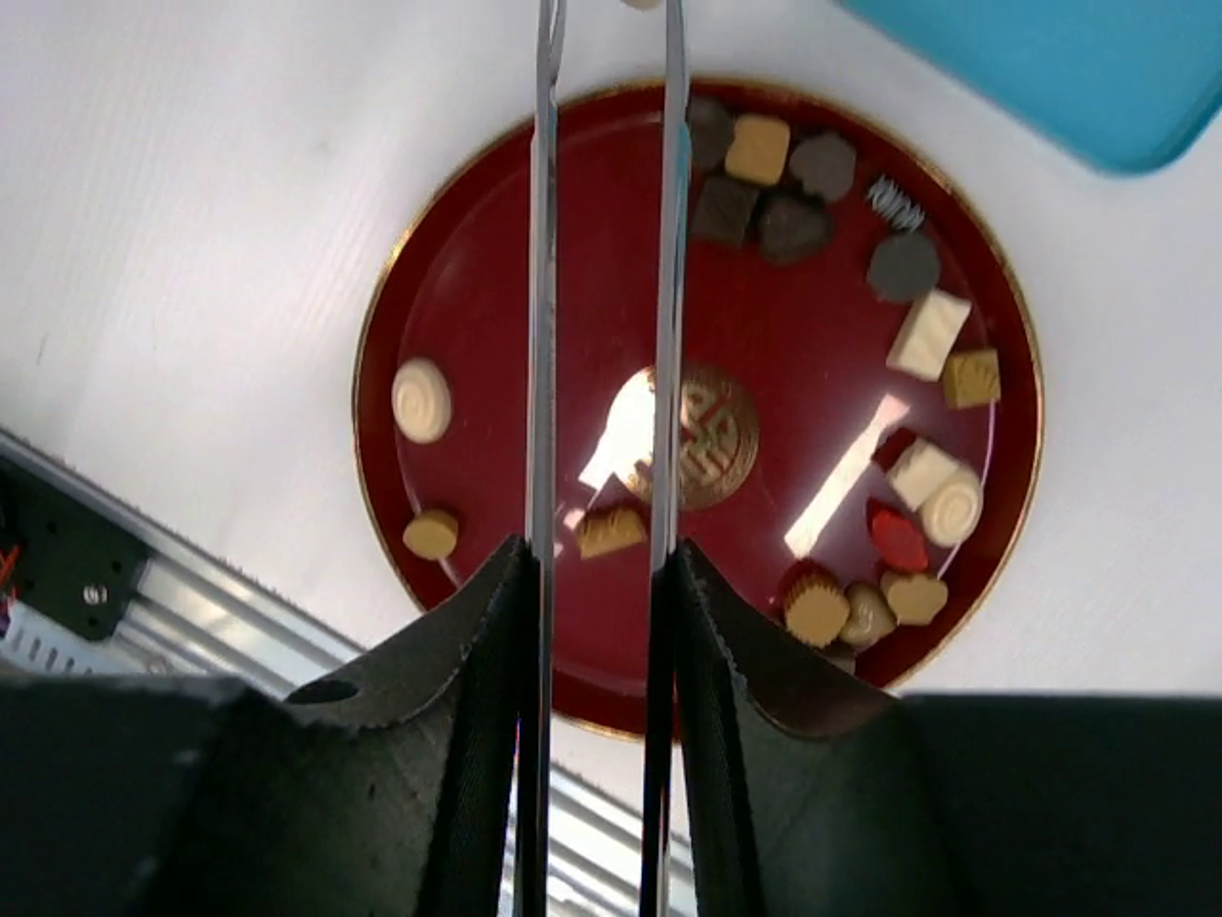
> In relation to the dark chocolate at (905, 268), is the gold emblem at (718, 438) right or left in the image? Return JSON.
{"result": "left"}
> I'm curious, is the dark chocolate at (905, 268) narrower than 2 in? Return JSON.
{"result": true}
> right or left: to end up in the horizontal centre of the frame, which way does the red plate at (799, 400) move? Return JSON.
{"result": "left"}
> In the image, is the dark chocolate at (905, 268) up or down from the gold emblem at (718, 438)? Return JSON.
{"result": "up"}
